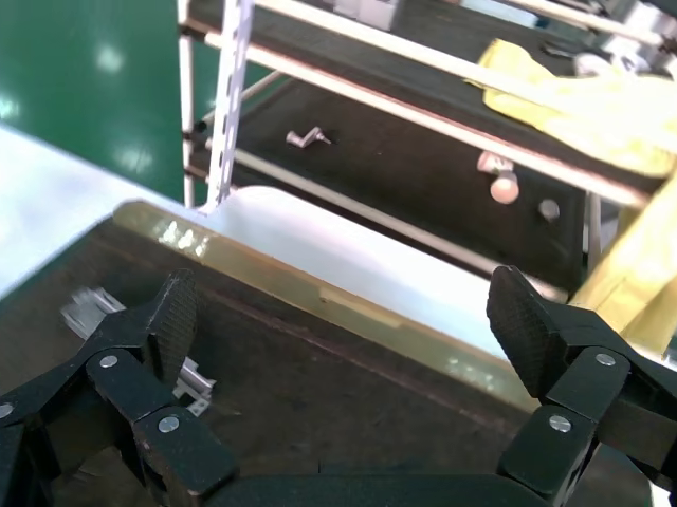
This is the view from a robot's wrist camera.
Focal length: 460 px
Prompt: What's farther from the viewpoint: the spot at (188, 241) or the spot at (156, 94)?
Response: spot at (156, 94)

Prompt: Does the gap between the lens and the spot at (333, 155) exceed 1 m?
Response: Yes.

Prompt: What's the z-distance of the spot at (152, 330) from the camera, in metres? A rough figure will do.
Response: 0.11

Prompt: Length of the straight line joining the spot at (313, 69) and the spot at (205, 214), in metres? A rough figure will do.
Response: 0.53

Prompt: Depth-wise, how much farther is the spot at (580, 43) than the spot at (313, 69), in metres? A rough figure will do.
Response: 0.32

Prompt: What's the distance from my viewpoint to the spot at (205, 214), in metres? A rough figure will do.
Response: 0.53

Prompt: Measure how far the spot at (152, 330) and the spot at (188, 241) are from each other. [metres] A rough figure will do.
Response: 0.34

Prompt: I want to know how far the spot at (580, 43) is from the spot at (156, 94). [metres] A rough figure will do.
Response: 1.20

